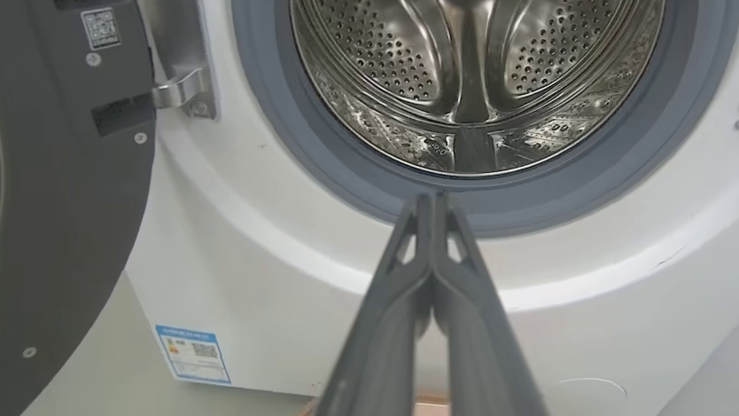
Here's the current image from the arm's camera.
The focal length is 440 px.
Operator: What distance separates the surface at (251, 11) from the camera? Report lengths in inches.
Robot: 11.9 inches
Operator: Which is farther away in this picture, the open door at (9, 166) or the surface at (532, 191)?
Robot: the surface at (532, 191)
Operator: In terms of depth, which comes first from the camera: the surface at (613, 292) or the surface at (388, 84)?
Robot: the surface at (613, 292)
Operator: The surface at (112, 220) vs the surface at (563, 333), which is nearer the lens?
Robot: the surface at (112, 220)
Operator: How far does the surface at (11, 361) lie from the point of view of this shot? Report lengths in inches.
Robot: 12.0 inches
